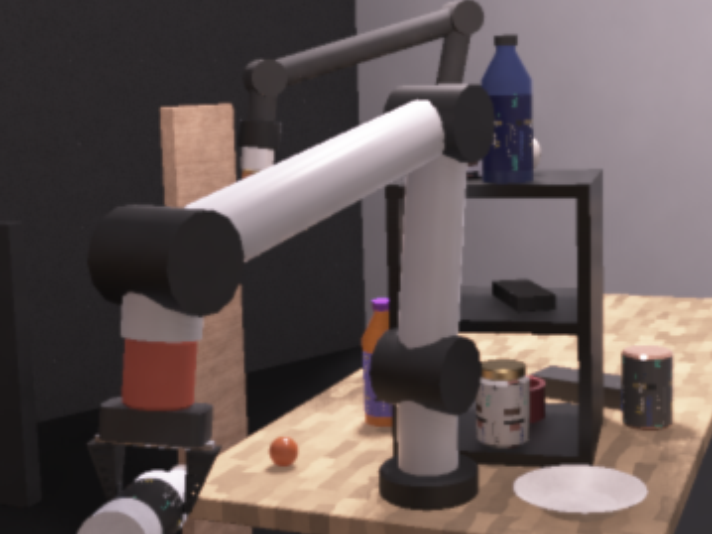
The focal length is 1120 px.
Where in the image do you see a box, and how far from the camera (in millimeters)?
[522, 294], 1509 millimeters

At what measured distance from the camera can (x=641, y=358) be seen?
1.59 m

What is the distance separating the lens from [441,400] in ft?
4.30

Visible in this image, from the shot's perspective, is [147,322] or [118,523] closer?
[118,523]

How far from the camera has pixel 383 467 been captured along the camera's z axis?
1.39 m

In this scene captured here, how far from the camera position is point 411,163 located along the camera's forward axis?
1258 mm

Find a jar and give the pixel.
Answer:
(502, 403)

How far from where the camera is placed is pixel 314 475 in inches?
58.10

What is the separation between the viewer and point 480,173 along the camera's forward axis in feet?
4.96

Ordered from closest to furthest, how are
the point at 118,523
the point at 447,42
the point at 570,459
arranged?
the point at 118,523, the point at 570,459, the point at 447,42

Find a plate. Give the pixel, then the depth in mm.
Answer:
(580,491), 1370 mm

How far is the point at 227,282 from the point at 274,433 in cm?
68.9

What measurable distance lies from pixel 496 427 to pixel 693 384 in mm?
506

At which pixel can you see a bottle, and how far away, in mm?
(510,116), 1428 mm

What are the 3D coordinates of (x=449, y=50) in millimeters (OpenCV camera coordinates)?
(161, -374, 1921)

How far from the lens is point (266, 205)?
1071 mm

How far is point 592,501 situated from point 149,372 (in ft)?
1.98

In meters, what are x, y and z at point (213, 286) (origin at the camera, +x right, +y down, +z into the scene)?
(-0.126, 0.017, 0.996)

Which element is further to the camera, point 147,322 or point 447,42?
point 447,42

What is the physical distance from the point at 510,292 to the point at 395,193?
0.22 metres

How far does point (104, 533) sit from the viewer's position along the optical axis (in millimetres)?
916
